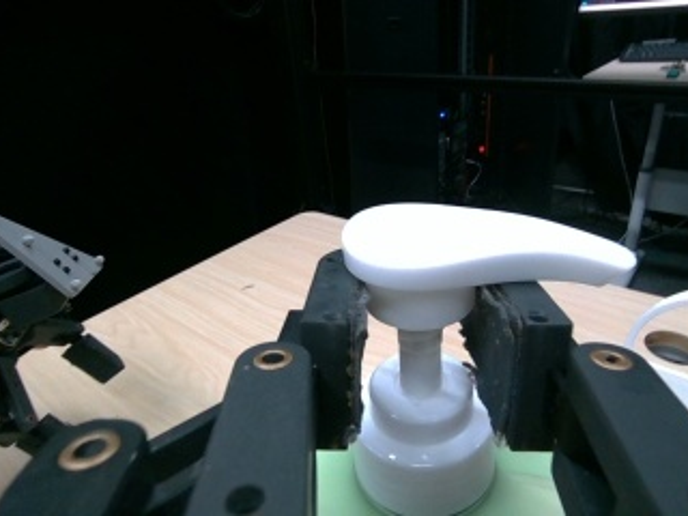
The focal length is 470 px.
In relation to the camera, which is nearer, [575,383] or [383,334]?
[575,383]

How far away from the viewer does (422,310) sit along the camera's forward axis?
90 millimetres

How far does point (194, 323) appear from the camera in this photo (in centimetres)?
53.0

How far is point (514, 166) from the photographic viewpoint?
193.0 centimetres

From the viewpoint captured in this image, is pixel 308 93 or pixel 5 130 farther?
pixel 308 93

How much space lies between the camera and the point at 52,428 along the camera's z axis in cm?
29.6

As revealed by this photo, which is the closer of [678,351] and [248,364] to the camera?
[248,364]

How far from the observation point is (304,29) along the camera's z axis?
1.452 meters

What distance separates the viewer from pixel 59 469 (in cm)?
5.4

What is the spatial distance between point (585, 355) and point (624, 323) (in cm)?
45.4

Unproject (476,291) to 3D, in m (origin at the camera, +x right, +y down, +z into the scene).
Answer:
(0.027, 0.007, 0.093)

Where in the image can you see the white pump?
[478,250]

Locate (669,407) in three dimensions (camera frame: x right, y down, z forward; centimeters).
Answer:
(4.2, 1.9, 5.8)

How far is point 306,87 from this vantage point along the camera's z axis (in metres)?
1.523

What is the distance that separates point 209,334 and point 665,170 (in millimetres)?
1574

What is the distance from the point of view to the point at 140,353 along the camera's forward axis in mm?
490

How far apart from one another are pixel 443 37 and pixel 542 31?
51.9 centimetres

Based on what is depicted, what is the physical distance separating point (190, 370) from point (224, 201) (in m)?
1.222
